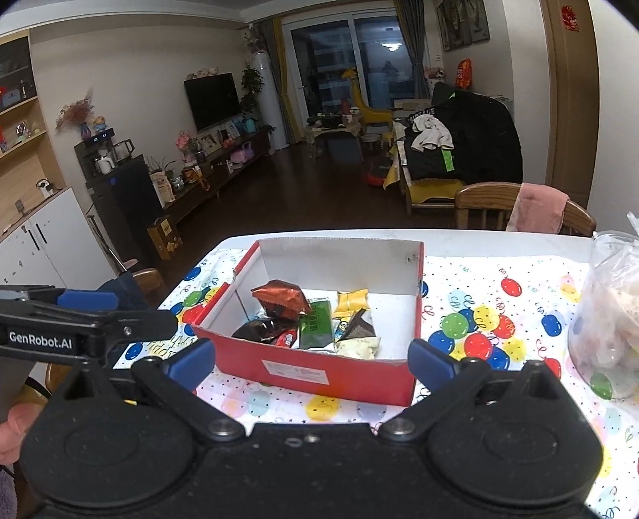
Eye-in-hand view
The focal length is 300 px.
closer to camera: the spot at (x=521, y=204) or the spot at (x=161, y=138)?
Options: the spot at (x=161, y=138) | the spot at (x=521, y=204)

the spot at (x=521, y=204)

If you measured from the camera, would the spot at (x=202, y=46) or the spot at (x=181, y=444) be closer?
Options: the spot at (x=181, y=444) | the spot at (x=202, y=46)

the spot at (x=181, y=444)

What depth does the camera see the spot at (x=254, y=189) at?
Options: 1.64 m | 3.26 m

3.26 m

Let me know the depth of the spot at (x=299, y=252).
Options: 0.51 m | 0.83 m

0.51 m

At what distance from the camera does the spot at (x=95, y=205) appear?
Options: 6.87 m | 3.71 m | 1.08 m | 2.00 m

2.00 m

